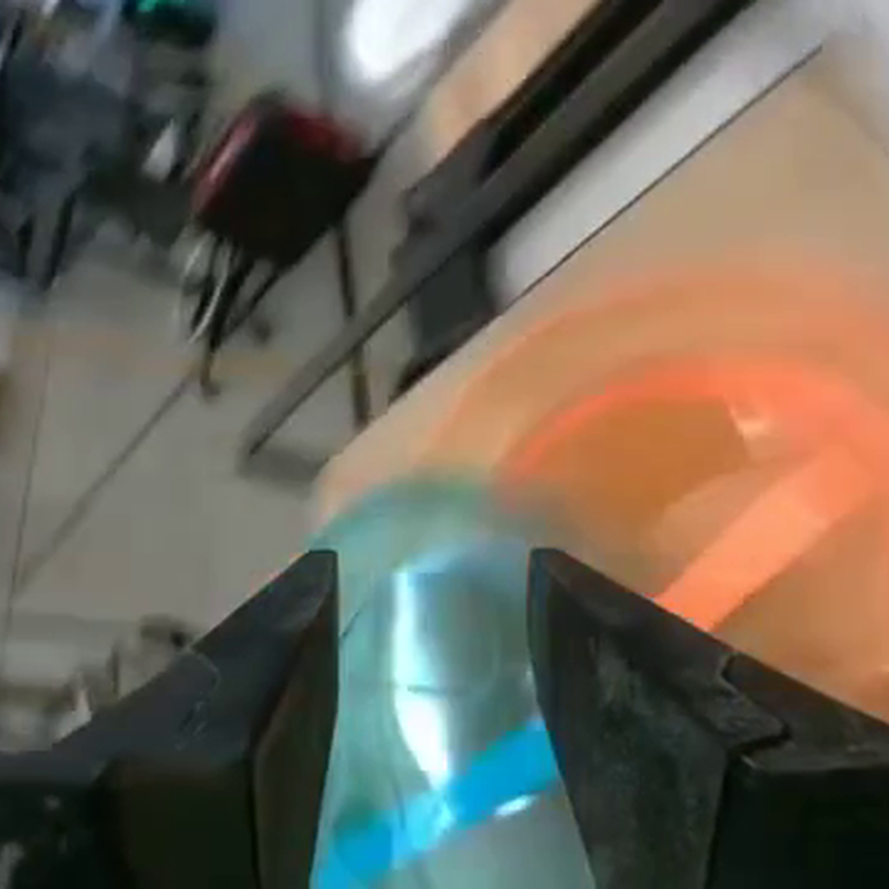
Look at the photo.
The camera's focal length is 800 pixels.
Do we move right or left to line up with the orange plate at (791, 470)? right
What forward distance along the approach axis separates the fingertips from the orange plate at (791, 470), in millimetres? 35 mm
